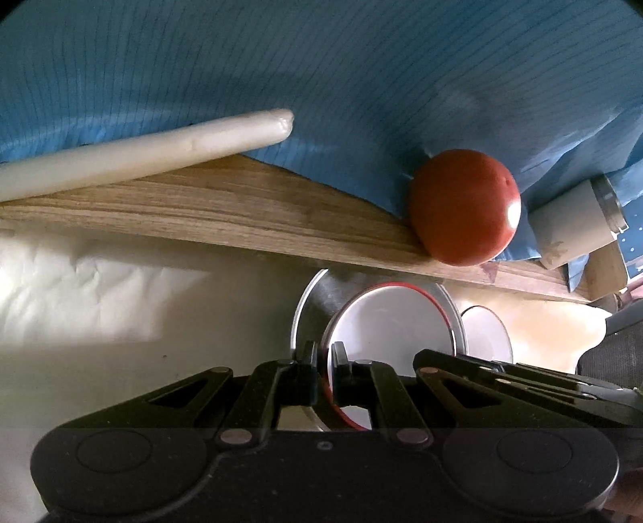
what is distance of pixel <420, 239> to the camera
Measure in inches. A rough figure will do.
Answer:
7 inches
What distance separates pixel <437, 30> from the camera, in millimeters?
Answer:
91 millimeters
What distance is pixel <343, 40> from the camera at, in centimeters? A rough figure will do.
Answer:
10 centimeters
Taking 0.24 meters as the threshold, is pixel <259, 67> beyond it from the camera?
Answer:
no
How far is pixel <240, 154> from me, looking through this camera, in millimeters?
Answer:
142 millimeters
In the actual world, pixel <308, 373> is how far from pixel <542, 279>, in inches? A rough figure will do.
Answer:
10 inches
